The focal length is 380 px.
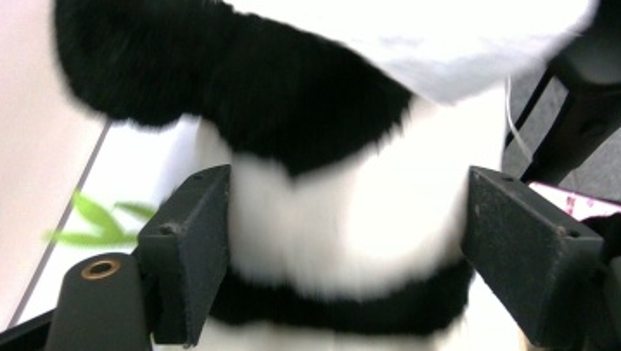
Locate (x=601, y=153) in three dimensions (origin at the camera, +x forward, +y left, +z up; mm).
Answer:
(1028, -811, 63)

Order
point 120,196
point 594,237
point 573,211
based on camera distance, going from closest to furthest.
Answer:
1. point 594,237
2. point 120,196
3. point 573,211

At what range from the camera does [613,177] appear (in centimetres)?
100.0

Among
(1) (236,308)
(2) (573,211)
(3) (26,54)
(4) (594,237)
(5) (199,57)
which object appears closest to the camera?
(4) (594,237)

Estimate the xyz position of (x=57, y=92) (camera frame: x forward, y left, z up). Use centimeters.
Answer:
(21.9, 14.8, 4.9)

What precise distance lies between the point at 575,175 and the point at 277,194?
1.16 meters

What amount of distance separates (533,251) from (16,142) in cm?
23.6

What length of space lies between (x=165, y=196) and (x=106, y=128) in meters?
0.07

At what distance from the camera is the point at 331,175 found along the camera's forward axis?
0.372 feet

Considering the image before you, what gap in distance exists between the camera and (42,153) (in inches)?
8.53

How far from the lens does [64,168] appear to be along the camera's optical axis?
238 millimetres

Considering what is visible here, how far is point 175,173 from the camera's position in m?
0.26

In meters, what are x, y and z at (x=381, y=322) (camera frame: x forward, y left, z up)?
(0.119, -0.022, -0.047)

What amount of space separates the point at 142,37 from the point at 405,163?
8.4 centimetres

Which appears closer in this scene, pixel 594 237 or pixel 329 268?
pixel 594 237

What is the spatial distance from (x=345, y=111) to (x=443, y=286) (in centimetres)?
5.7

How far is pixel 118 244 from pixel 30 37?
0.423ft

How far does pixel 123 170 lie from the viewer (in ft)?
0.87

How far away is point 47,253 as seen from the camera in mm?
241

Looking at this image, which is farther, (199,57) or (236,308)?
(236,308)

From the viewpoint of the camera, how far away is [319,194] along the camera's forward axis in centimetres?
10.8

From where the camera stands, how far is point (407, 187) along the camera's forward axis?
101 millimetres
